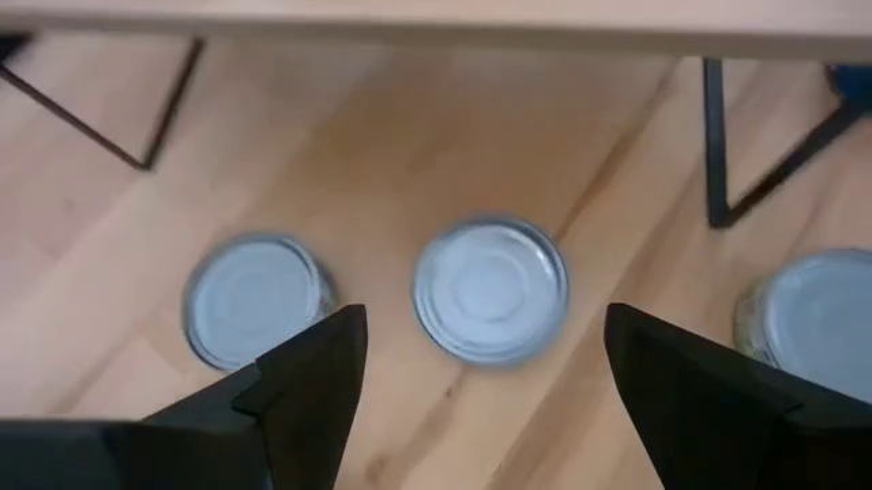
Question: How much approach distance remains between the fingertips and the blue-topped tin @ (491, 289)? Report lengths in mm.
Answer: ~132 mm.

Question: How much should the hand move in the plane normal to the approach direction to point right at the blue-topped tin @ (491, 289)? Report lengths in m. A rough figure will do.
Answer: 0.02 m right and 0.05 m down.

